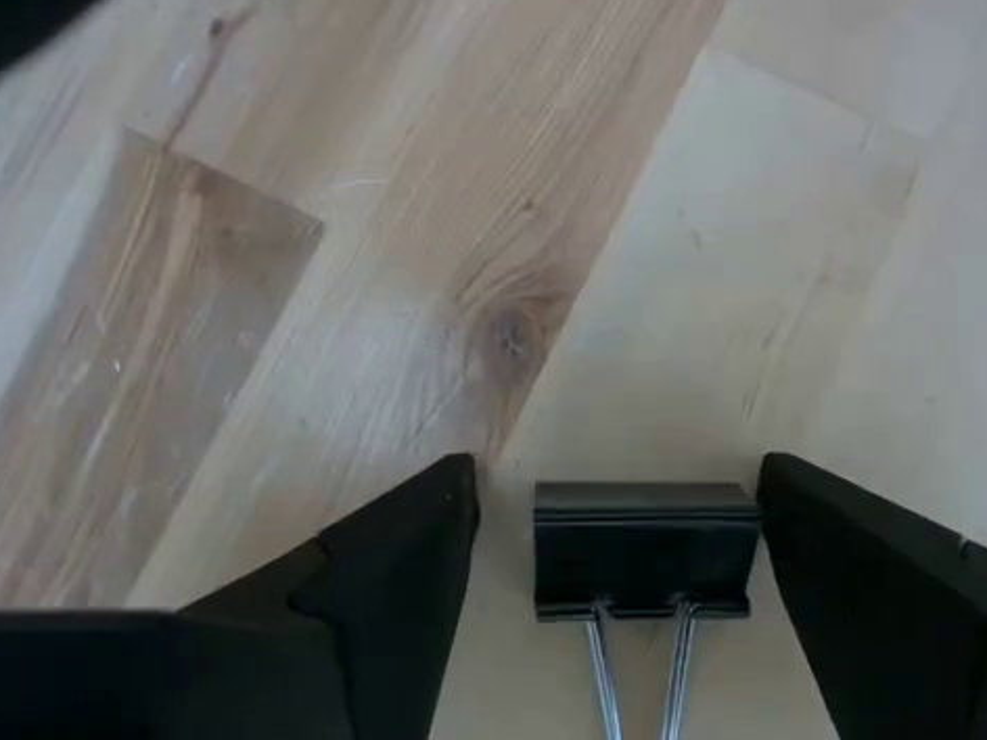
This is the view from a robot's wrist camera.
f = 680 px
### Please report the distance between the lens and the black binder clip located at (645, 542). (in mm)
roughly 94 millimetres

